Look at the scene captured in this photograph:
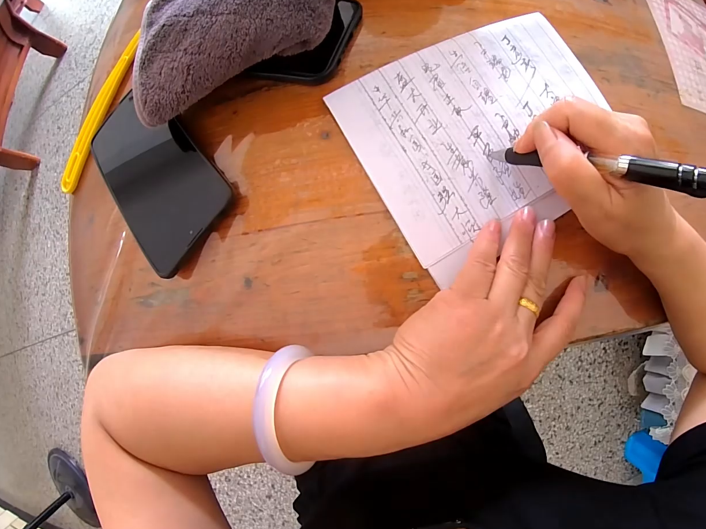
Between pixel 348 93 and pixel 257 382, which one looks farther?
pixel 348 93

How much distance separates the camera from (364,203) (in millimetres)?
220

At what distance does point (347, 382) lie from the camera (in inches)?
6.45

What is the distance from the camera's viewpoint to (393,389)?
0.529ft

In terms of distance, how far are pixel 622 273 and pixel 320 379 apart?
0.218m

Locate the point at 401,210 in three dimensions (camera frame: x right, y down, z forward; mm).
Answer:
(29, -33, 214)

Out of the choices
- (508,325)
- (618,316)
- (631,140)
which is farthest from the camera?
(618,316)

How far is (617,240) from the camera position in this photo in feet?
0.492

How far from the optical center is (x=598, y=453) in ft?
2.716

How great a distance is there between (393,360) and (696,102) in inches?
14.45

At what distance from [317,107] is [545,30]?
0.611ft

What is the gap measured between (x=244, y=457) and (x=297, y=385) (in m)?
0.059

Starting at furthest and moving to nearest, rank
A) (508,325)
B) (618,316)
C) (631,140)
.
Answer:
(618,316), (508,325), (631,140)

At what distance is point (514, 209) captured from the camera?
20.9cm

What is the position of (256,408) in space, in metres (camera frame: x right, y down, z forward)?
(-0.049, 0.066, 0.154)

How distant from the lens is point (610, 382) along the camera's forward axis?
83.1cm

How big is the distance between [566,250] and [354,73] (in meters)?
0.193

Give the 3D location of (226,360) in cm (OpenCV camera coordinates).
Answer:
(-7.1, 4.9, 17.9)

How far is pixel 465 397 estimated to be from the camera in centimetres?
16.5

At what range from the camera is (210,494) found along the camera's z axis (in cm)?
19.0

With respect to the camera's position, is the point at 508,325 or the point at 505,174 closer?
the point at 508,325

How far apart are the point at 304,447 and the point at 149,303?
160 mm
